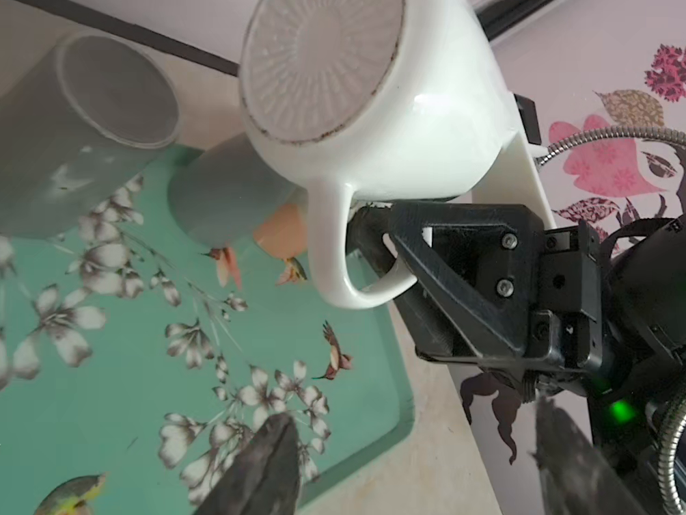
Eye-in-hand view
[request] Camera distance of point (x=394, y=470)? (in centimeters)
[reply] The camera is 56.8 centimeters from point (x=394, y=470).
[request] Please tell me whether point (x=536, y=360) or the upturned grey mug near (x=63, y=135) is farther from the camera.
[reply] That would be the upturned grey mug near (x=63, y=135).
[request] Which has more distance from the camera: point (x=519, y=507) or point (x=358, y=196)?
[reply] Point (x=519, y=507) is deeper.
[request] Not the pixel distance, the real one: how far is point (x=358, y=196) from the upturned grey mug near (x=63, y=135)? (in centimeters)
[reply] Estimated: 19.2 centimeters.
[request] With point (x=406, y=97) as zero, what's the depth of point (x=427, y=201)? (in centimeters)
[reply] It's 5.1 centimeters farther away.
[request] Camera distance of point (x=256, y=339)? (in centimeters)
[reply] About 46.7 centimeters.
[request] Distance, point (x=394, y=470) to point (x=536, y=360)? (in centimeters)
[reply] Straight line: 41.7 centimeters.
